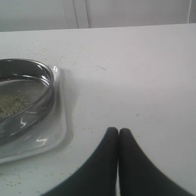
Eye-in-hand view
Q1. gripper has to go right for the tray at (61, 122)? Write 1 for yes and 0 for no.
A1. 0

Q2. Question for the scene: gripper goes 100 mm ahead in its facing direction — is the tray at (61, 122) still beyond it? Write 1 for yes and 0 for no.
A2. 1

